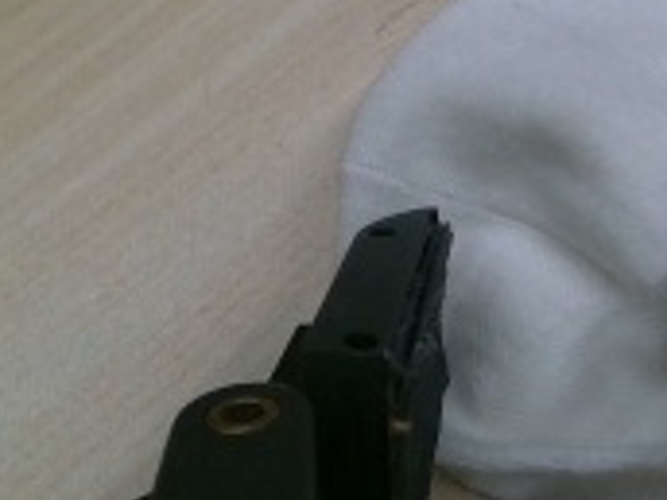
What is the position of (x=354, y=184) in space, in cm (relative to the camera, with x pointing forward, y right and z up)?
(11.0, 0.3, 0.8)

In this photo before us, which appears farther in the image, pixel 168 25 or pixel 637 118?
pixel 168 25

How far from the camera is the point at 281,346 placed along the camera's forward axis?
0.12m

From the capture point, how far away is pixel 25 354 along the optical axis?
12.0 centimetres

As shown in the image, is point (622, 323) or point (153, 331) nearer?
point (622, 323)

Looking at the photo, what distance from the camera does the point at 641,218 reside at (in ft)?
0.32

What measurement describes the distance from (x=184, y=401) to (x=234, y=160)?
3.5 centimetres

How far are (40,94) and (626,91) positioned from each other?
0.09 metres

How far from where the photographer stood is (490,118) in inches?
4.13

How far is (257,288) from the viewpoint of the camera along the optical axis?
0.12 metres

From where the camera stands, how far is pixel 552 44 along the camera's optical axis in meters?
0.11

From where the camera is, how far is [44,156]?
5.16 inches

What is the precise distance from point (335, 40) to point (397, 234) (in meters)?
0.05

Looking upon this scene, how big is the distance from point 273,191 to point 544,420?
5.4 centimetres

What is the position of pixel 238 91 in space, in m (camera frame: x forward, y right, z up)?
(0.132, -0.014, 0.024)

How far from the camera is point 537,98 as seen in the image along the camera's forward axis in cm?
10.5

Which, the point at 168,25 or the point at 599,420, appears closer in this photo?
the point at 599,420

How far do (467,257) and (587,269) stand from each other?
14 mm

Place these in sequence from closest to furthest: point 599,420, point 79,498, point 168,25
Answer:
point 599,420 → point 79,498 → point 168,25

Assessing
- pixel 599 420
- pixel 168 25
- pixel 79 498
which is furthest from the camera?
pixel 168 25

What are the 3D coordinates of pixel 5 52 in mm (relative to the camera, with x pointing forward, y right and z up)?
(139, -48, 30)

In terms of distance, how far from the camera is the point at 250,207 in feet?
0.41
